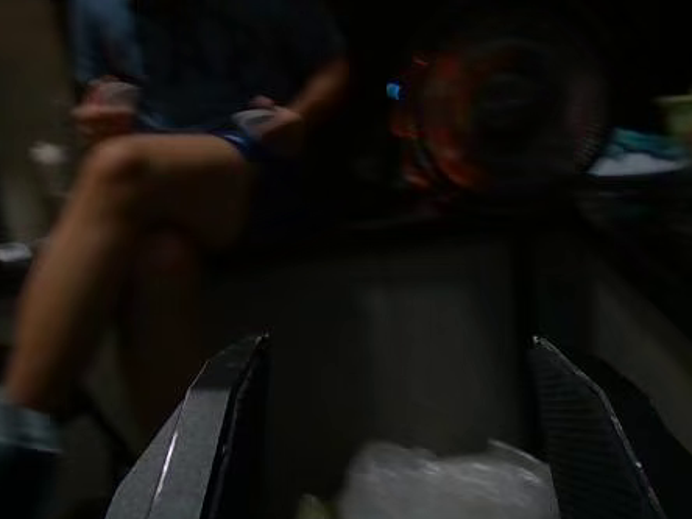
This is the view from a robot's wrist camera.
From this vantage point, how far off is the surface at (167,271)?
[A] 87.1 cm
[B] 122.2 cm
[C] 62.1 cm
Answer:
[A]
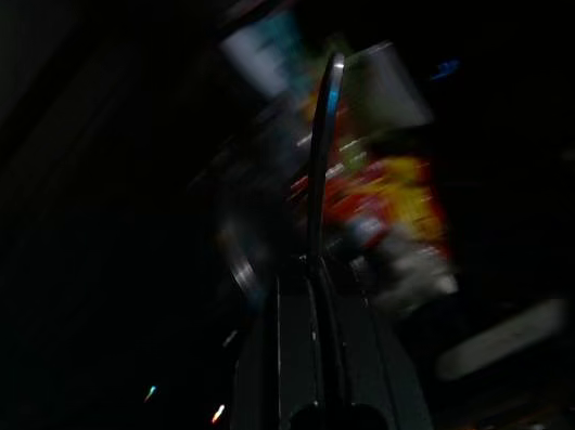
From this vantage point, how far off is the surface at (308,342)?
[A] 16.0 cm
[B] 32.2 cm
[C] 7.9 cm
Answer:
[C]
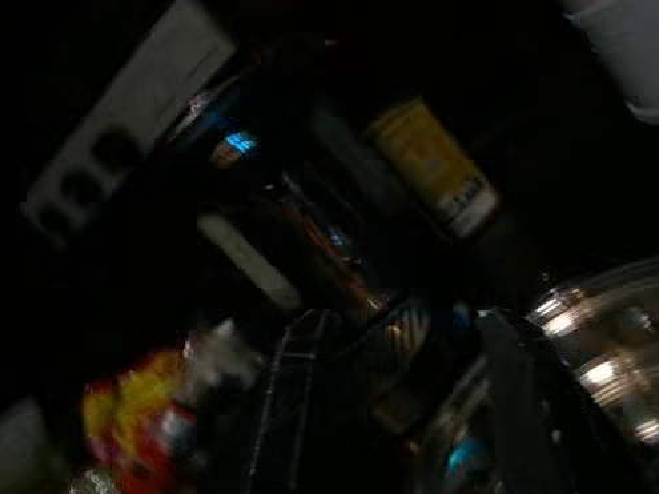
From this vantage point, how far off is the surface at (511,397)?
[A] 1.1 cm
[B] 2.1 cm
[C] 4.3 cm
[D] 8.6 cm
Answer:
[D]
